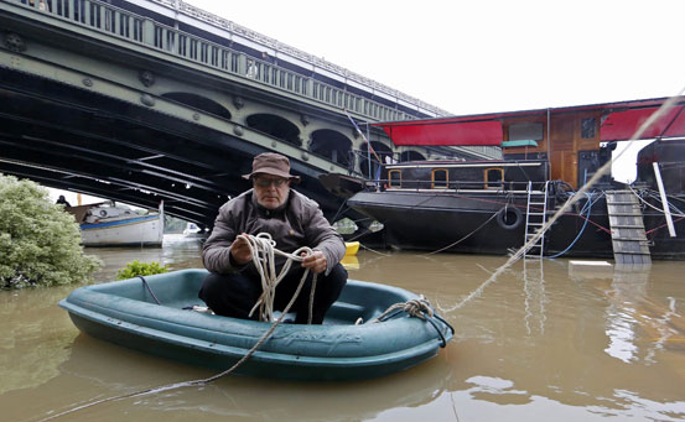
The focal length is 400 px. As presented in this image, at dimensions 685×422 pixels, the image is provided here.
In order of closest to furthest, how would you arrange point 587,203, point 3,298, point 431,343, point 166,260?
point 431,343 < point 3,298 < point 587,203 < point 166,260

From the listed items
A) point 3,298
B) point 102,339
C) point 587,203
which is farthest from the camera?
point 587,203

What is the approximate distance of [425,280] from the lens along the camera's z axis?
6654mm

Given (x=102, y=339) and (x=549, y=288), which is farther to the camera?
(x=549, y=288)

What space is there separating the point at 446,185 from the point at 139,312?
9590 mm

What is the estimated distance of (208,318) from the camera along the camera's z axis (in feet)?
8.55

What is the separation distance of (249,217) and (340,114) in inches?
523

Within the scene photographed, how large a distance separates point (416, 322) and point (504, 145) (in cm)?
980

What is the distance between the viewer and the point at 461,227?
34.5ft

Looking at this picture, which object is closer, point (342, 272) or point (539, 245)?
point (342, 272)

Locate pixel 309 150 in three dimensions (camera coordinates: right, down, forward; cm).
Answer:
(-119, -220, 1460)

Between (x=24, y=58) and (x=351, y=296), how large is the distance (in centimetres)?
982

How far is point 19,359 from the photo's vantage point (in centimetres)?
297

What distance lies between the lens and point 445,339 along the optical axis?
8.81ft

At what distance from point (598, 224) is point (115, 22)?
511 inches

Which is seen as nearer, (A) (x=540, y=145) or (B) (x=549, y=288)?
(B) (x=549, y=288)

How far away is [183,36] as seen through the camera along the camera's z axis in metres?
11.7

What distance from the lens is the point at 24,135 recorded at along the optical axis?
12.4 m

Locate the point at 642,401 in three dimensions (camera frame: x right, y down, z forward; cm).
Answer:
(163, 103, 218)

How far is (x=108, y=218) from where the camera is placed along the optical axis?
1548 cm

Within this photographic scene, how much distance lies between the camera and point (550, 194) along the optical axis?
993 cm

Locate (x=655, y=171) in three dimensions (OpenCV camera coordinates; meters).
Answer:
(7.49, -0.95, 9.43)

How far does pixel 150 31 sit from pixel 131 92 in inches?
72.6
